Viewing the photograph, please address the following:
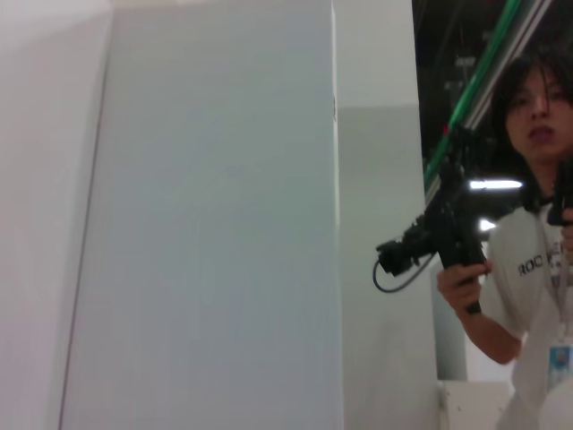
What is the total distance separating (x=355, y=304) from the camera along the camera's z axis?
66.30 inches

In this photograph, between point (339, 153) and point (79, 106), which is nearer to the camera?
point (79, 106)

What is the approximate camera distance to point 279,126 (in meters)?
0.845

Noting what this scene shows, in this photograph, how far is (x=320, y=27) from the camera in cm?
89.3

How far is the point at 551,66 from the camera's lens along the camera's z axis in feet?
3.469

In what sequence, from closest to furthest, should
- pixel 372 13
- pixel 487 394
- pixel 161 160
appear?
pixel 161 160, pixel 487 394, pixel 372 13

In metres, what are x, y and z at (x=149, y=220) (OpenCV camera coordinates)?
(-0.195, 0.005, 0.810)

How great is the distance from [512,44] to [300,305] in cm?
301.1

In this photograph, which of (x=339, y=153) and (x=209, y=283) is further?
(x=339, y=153)

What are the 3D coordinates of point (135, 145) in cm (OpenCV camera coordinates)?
(-22.6, -11.2, 85.2)

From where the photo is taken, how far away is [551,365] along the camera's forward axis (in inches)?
37.02

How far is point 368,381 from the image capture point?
5.313 feet

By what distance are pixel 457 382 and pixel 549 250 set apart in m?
0.710

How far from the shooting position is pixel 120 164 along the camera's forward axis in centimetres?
84.3

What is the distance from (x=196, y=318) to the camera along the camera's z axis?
2.495ft

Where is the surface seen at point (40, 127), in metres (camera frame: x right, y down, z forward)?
(-0.313, -0.117, 0.719)

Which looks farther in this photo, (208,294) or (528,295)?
(528,295)

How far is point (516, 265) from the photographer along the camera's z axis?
3.537ft

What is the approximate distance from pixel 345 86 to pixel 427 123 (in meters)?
3.179

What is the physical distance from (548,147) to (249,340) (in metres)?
0.707

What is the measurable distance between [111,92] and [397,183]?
1.116 m

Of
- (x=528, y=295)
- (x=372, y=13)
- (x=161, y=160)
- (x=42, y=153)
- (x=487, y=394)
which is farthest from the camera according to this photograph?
(x=372, y=13)

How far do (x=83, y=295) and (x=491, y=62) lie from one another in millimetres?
3308
